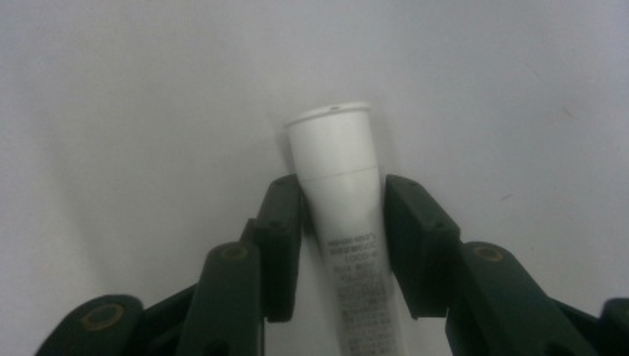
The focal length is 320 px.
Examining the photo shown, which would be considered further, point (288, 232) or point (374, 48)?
point (374, 48)

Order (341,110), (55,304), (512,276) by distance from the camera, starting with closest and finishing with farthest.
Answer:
1. (512,276)
2. (341,110)
3. (55,304)

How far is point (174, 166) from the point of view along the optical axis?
110 millimetres

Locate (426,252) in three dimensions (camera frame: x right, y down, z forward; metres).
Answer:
(0.023, 0.015, 0.066)

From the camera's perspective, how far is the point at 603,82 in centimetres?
11.2

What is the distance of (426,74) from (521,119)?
1.45 inches

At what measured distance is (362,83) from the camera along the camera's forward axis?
11.1 centimetres

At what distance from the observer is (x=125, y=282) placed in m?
0.110

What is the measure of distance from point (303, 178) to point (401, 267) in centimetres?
3.3

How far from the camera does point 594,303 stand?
113 millimetres

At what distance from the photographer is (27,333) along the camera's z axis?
10.9 centimetres

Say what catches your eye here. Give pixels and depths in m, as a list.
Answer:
- white tube [344, 223]: 0.088 m

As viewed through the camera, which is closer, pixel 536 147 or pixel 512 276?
pixel 512 276

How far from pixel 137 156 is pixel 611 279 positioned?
6.72 inches

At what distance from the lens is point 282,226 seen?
0.068 meters

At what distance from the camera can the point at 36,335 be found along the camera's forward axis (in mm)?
109

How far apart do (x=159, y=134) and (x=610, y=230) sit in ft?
0.527

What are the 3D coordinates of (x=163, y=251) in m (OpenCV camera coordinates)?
(-0.051, 0.025, 0.110)
